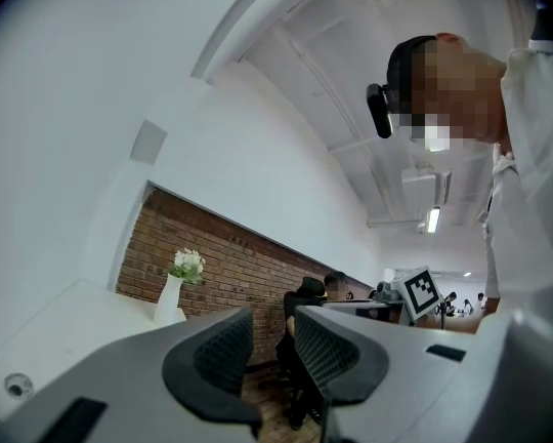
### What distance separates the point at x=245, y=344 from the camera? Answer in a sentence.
The distance from the camera to the point at x=245, y=344 is 9.1 centimetres.

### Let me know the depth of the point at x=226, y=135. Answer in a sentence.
Seen from the camera, the point at x=226, y=135 lies at a depth of 110.3 centimetres.

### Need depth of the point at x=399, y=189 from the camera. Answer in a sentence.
The distance between the lens and the point at x=399, y=189 is 263.7 centimetres.

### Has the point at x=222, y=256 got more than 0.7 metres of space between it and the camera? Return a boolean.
true

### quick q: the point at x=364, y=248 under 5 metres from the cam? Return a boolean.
true

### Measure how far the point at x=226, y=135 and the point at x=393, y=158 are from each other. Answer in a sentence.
The point at x=226, y=135 and the point at x=393, y=158 sit about 252.8 centimetres from each other.

